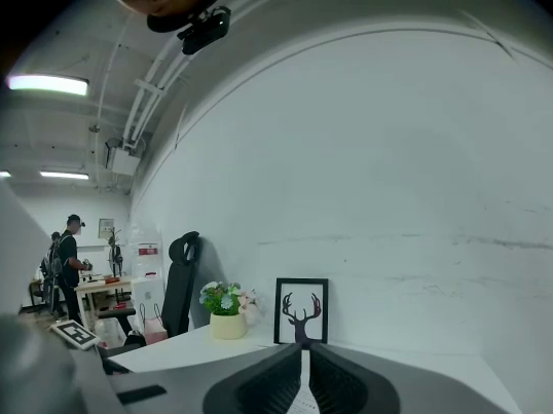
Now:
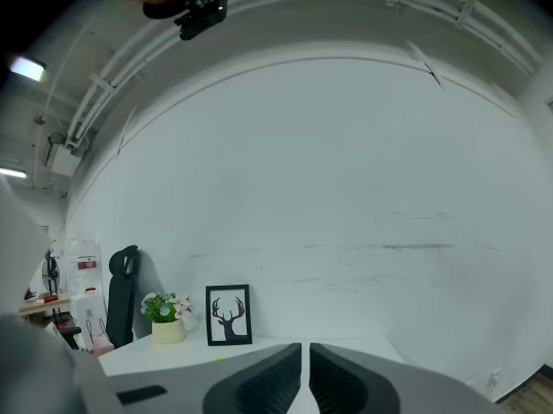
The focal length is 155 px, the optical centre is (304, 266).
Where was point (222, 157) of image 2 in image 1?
[292, 135]
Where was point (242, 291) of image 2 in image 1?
[319, 286]
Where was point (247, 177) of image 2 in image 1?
[324, 153]
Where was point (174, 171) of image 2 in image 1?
[237, 155]
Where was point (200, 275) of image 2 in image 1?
[271, 265]
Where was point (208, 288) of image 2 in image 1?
[279, 280]
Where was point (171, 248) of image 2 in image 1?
[236, 235]
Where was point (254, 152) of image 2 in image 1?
[330, 126]
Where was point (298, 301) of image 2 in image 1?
[389, 304]
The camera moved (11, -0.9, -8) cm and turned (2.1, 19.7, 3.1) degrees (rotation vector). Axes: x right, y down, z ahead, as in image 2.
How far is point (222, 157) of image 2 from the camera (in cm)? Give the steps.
Same point in image 1: (292, 135)
Lens distortion: too large to triangulate
Depth ≈ 53.0 cm
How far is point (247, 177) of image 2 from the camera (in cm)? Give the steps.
Same point in image 1: (324, 153)
Lens distortion: too large to triangulate
Depth ≈ 51.7 cm
